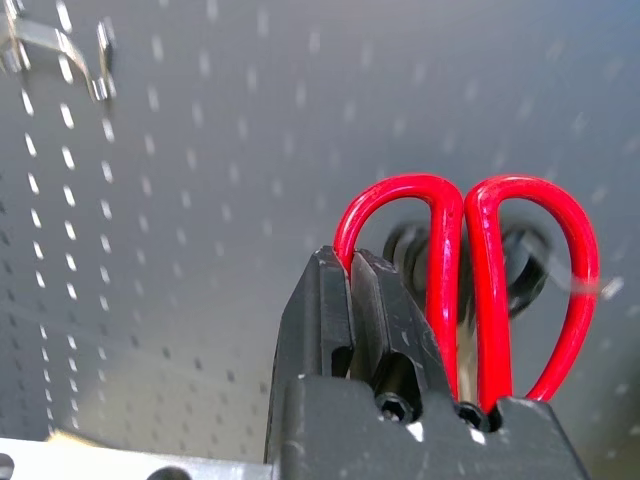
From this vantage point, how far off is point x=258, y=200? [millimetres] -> 207
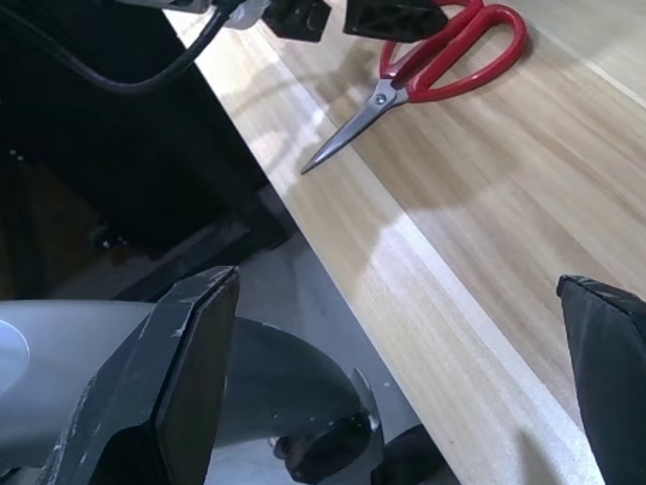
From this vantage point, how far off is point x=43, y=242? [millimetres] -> 1306
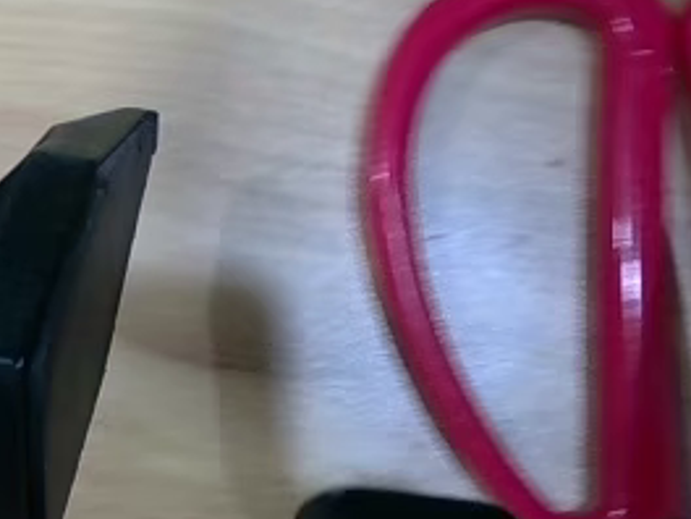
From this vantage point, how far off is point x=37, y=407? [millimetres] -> 82
